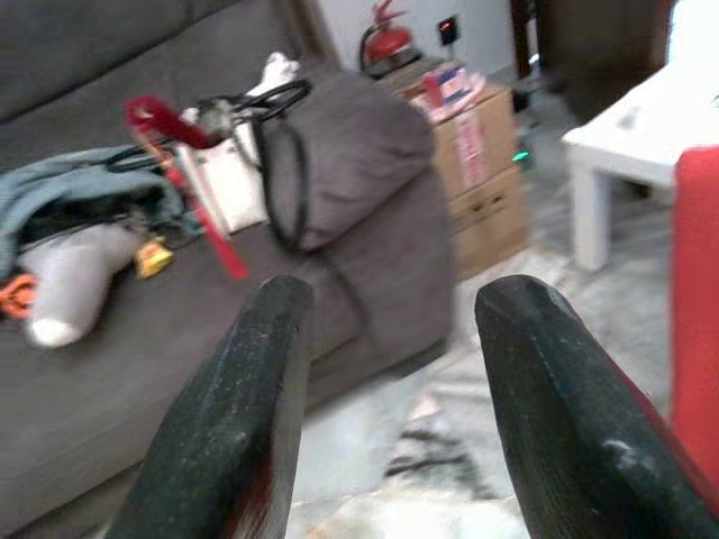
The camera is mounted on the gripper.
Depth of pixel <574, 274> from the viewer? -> 1024 mm
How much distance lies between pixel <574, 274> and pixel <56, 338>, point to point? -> 987 mm
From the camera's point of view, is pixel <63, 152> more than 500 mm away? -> yes
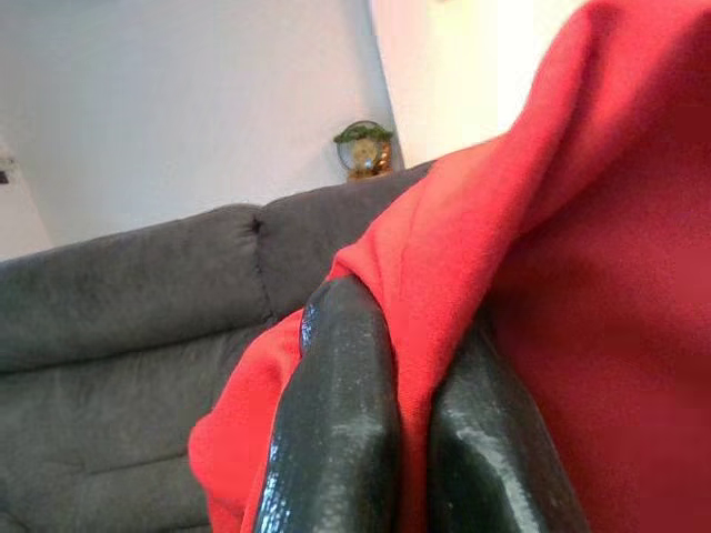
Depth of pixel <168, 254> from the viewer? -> 765 mm
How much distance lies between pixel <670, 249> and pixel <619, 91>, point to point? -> 28 mm
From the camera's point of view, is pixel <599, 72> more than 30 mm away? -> yes
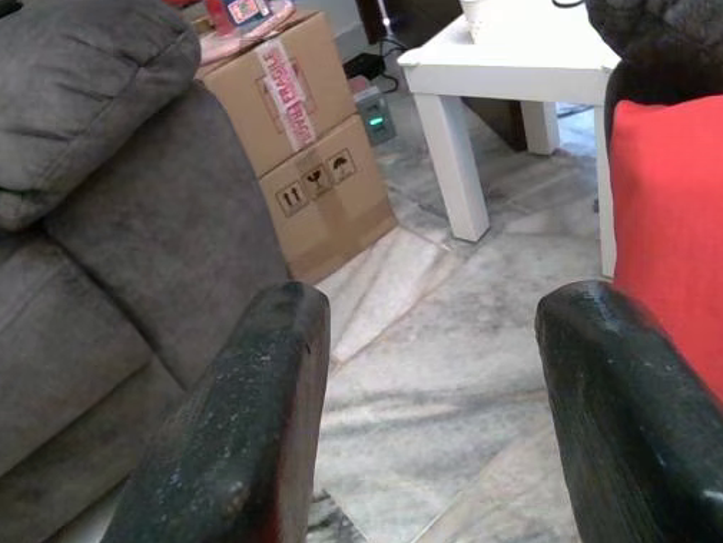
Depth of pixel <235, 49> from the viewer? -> 839 mm
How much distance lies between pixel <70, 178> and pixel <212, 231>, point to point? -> 170 mm
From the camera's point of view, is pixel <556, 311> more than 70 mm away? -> yes
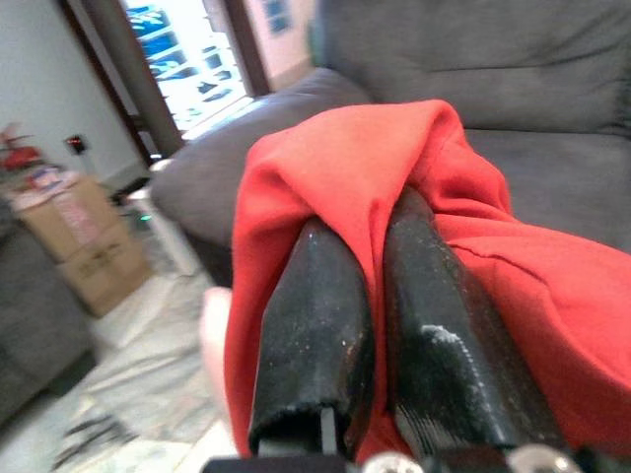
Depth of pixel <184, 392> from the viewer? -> 1005 mm
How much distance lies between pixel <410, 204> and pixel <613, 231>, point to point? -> 583 mm
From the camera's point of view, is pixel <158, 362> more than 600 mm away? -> yes
